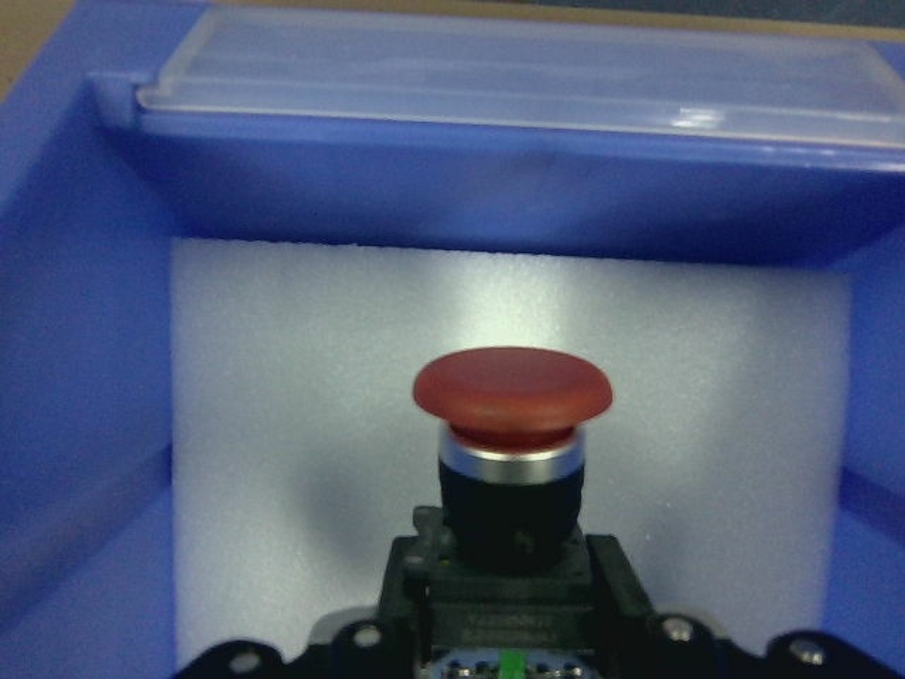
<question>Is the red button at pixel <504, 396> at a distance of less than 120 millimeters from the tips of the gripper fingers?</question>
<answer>yes</answer>
